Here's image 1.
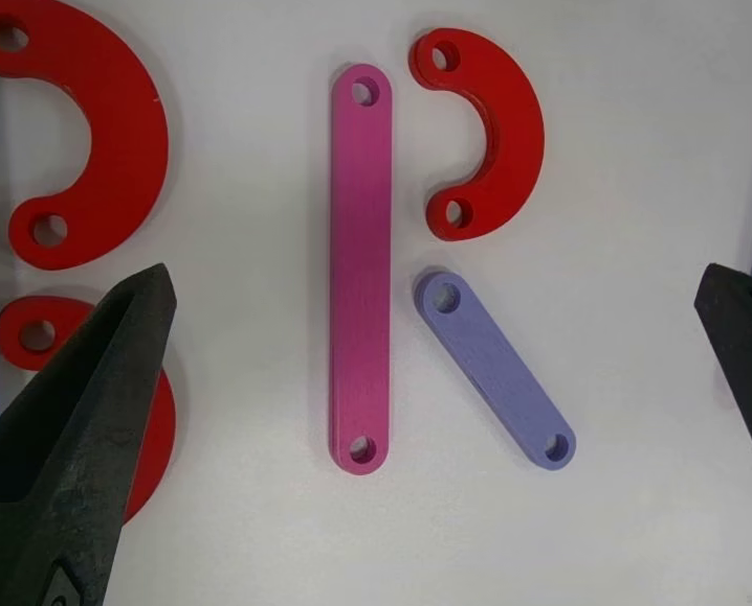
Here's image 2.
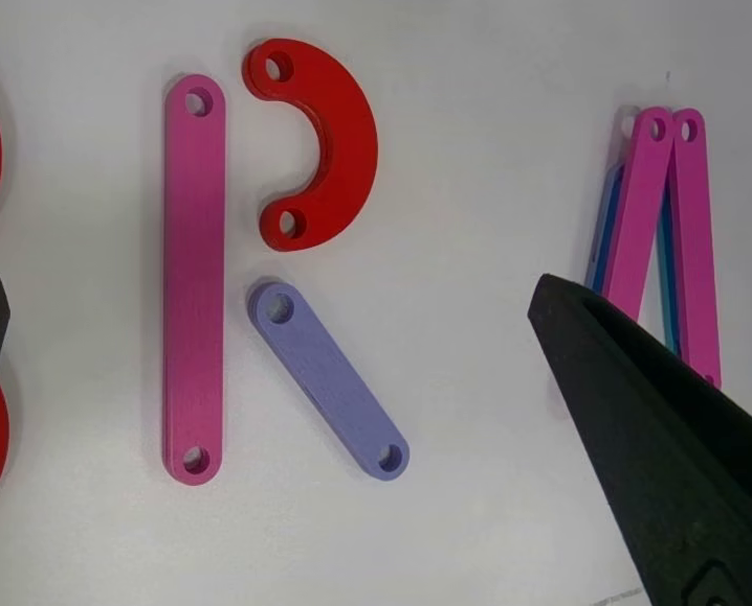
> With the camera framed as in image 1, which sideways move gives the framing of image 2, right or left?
right
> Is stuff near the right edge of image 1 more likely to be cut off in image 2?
no
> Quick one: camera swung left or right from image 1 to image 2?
right
